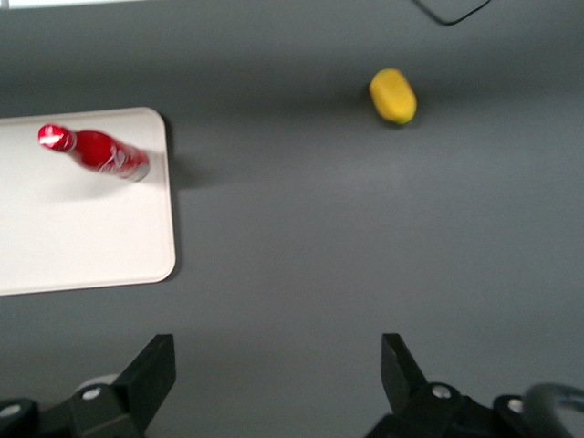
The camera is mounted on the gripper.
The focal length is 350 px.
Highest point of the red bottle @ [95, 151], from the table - 7.2 inches
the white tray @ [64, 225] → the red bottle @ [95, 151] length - 7.9 inches
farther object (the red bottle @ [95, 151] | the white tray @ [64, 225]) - the white tray
